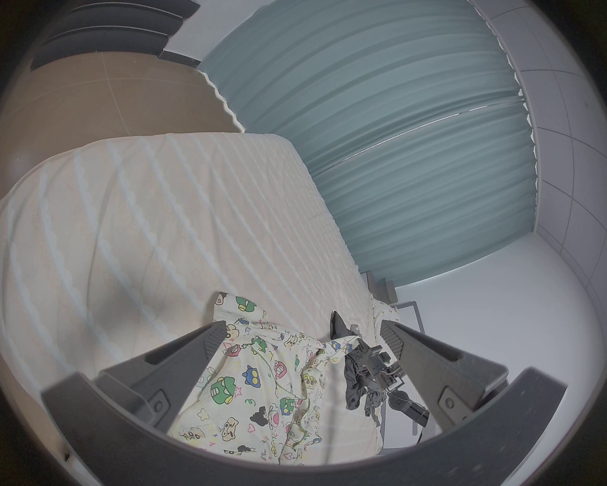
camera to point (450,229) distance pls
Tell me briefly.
From the lens, point (450,229) is about 1.341 m away.
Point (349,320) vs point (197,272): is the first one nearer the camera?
nope
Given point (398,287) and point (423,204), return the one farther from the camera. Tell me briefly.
Of point (398,287) and point (423,204), the one sitting further away is point (398,287).
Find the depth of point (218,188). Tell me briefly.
The camera sees point (218,188) at a depth of 0.385 m.
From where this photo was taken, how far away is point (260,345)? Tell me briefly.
Point (260,345) lies at roughly 0.304 m from the camera.
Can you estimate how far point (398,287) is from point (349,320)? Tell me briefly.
Measured point to point, point (349,320) and point (398,287) are 1.421 m apart.
